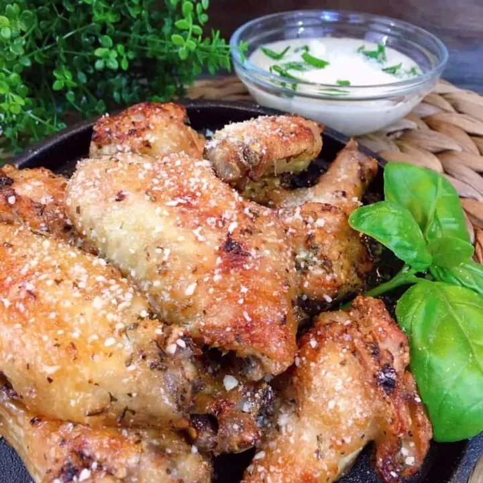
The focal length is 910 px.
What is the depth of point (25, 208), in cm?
32.0
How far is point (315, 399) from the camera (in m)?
0.282
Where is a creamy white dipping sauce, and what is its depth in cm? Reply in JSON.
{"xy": [337, 81], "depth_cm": 43.3}
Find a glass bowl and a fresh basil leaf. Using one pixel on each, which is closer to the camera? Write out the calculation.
Glass bowl: at (355, 96), depth: about 41.3 cm
Fresh basil leaf: at (426, 200), depth: about 33.5 cm
Depths: 33.5 < 41.3
Answer: fresh basil leaf
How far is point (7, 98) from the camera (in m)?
0.371
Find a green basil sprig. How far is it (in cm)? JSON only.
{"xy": [433, 294], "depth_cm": 30.1}
